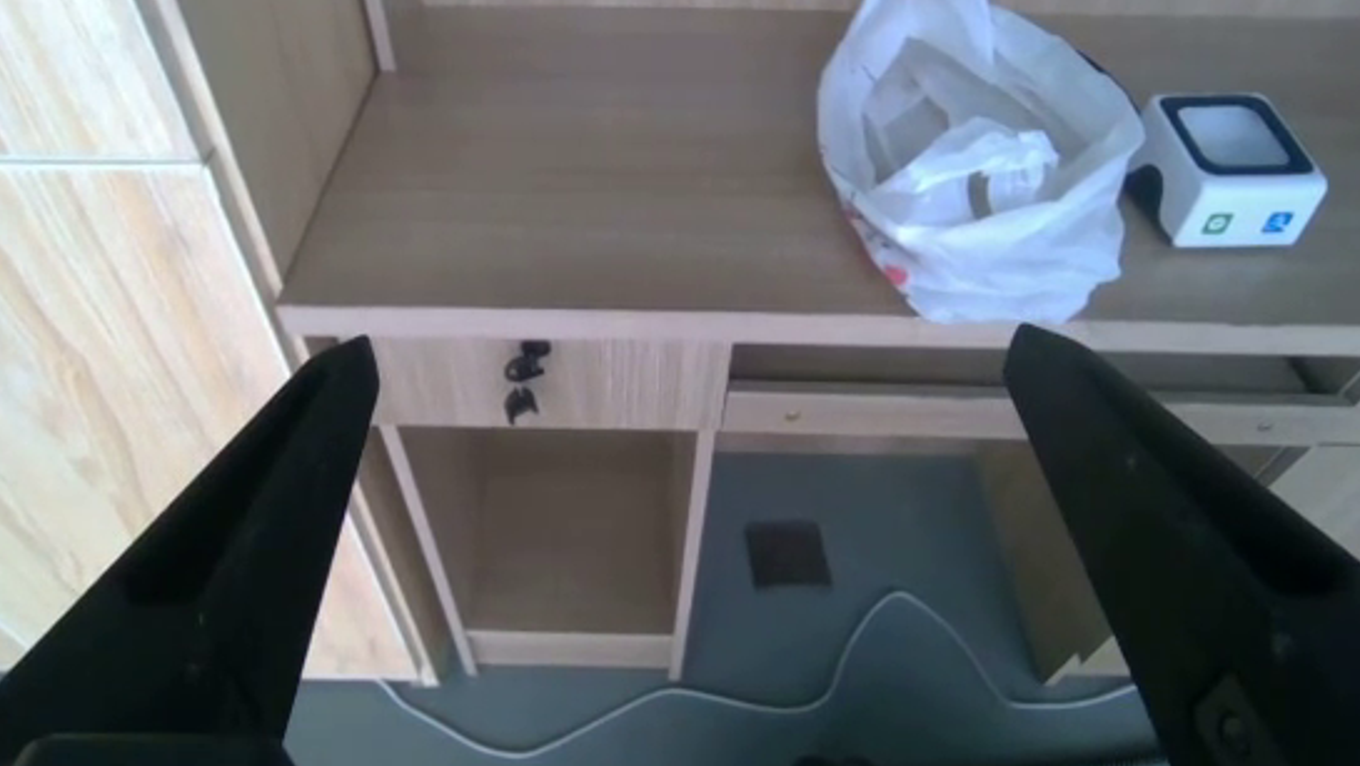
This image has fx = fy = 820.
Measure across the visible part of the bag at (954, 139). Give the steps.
Real size ≈ 26.1 cm
Edges: (845, 35), (1104, 281)
Size in pixels = √((1104 − 845)² + (281 − 35)²) = 357 px
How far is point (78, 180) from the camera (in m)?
0.465
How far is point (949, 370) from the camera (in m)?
0.623
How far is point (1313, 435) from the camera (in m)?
0.631
